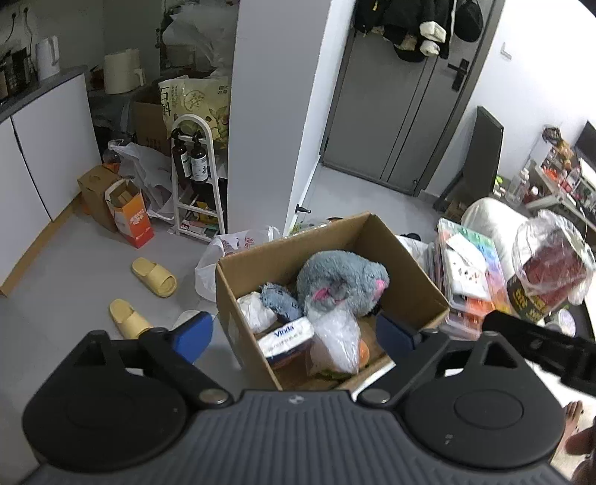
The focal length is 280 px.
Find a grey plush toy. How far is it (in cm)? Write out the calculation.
Position in the image: (332, 277)
Edge pixels: (297, 279), (387, 286)
Apparent size = √((387 − 297)² + (286 − 279)²) = 90 px
True size ≈ 10.2 cm
Distance = focal length × true size / apparent size = 280 × 10.2 / 90 = 31.7 cm
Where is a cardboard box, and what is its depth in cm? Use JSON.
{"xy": [131, 218], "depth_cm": 104.3}
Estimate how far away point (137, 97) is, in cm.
118.3
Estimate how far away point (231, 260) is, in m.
0.261
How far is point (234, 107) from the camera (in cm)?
77.3
